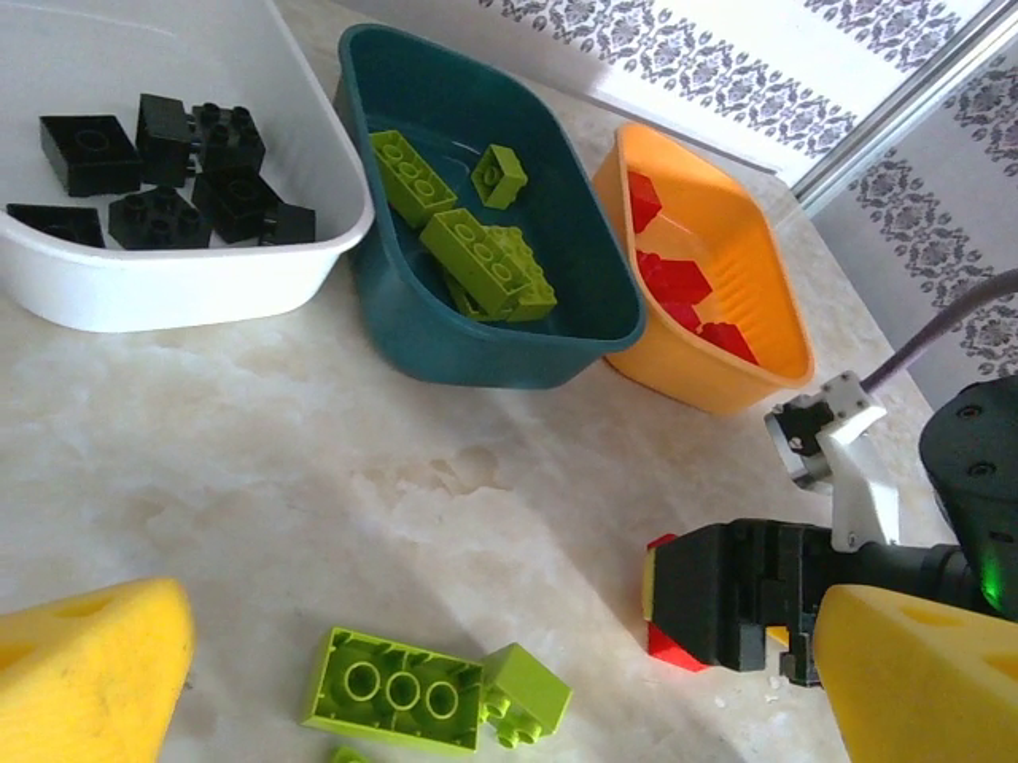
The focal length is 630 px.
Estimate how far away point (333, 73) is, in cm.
45.9
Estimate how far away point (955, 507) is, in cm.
18.3
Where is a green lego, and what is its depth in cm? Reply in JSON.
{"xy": [419, 194], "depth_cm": 38.7}
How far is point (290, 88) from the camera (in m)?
0.340
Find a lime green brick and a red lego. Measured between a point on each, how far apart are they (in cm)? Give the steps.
Lime green brick: pixel (528, 698), depth: about 24.0 cm
Red lego: pixel (644, 202), depth: about 51.7 cm
Offset across the image: about 29.4 cm
Depth offset = 51.7 - 24.0 = 27.7 cm
Total distance = sqrt(offset across the image^2 + depth offset^2) = sqrt(29.4^2 + 27.7^2) = 40.4 cm
